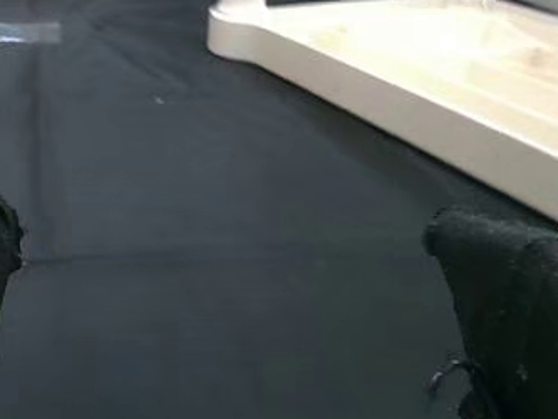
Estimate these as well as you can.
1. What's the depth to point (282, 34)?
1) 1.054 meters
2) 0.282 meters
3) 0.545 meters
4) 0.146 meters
3
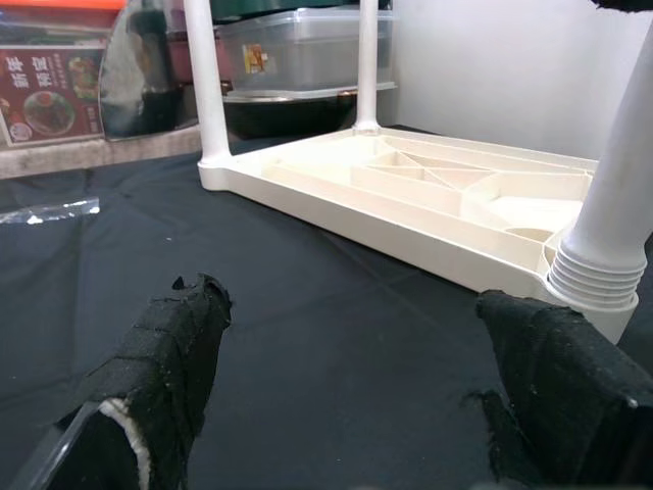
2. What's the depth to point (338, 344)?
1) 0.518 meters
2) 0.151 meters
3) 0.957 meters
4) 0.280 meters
4
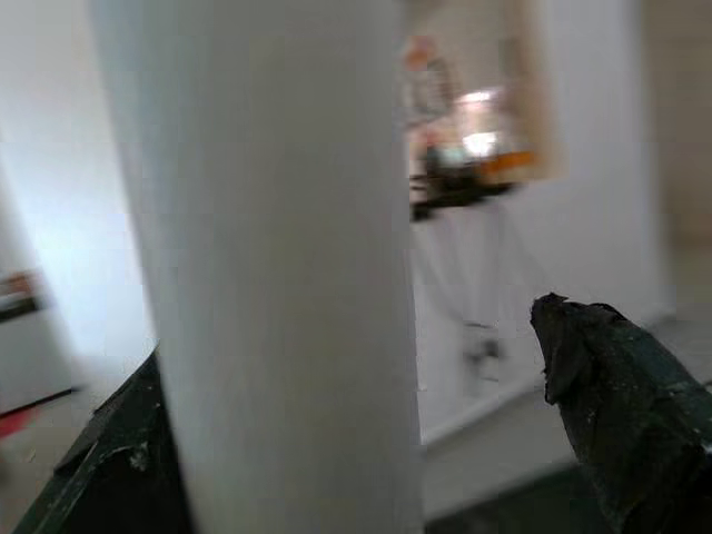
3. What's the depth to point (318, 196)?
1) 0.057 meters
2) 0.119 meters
1
